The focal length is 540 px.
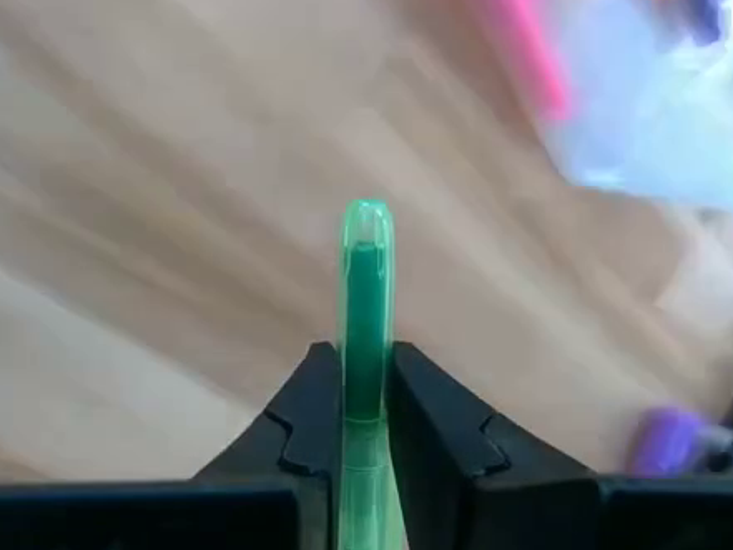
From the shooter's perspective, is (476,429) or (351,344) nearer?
(476,429)

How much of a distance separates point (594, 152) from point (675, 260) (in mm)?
74

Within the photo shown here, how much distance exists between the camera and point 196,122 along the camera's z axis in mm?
154

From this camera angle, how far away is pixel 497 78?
0.20m

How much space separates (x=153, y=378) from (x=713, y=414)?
279mm

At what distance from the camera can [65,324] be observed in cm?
14.5

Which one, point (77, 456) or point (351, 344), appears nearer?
point (351, 344)

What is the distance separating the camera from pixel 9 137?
0.13 meters

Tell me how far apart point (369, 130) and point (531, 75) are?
64 millimetres

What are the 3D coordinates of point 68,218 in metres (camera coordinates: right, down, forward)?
(-0.082, -0.016, 0.141)

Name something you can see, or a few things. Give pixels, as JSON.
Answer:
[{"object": "green marker", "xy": [366, 246]}]

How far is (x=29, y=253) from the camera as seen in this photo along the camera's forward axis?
0.452ft

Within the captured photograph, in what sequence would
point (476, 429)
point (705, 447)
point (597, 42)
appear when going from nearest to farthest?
point (476, 429) → point (597, 42) → point (705, 447)

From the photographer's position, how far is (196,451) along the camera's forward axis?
0.550ft

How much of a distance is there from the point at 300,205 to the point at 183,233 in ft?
0.12

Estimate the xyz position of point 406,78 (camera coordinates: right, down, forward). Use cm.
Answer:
(1.3, -6.6, 18.4)

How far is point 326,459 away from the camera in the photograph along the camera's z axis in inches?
2.46

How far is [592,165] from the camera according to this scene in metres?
0.23
